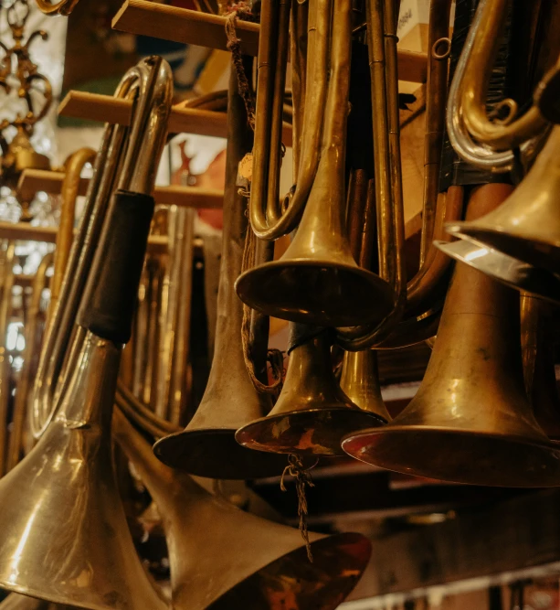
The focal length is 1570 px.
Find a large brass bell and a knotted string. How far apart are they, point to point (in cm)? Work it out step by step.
Large brass bell: at (227, 358), depth ≈ 116.2 cm
Knotted string: at (301, 485), depth ≈ 106.1 cm
Offset across the image ≈ 9.8 cm
Depth offset = 116.2 − 106.1 = 10.1 cm
Straight-line distance = √(offset across the image² + depth offset²) = √(9.8² + 10.1²) = 14.1 cm
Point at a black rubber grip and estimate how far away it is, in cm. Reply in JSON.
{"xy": [117, 269], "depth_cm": 124.5}
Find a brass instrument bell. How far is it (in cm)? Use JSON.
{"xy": [309, 403], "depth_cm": 101.2}
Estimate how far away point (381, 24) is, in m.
1.04
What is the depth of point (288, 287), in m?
0.99
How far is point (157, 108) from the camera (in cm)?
130.1
